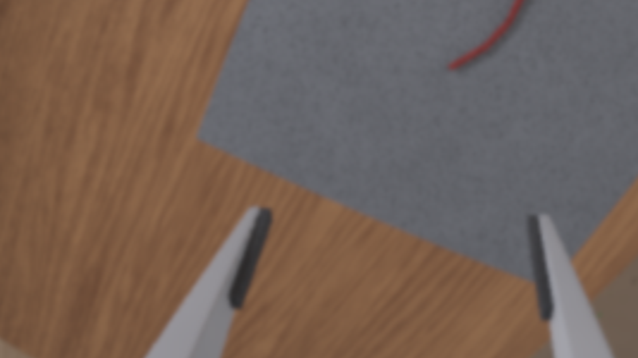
<question>what is distance of the spot at pixel (486, 115) to the camera
Say it as you would aloud.</question>
<answer>forty-five centimetres</answer>
<question>what is distance of the spot at pixel (359, 311) to the camera
Say it as you would aloud.</question>
<answer>fifty-eight centimetres</answer>
<question>what is distance of the spot at pixel (443, 294) to the camera
Say it as you would aloud.</question>
<answer>fifty-five centimetres</answer>
<question>what is distance of the spot at pixel (395, 32) to the camera
Say it as you would aloud.</question>
<answer>forty-three centimetres</answer>
<question>How far from the spot at pixel (395, 32) is the spot at pixel (443, 294)? Say it as you would aloud.</question>
<answer>twenty-four centimetres</answer>
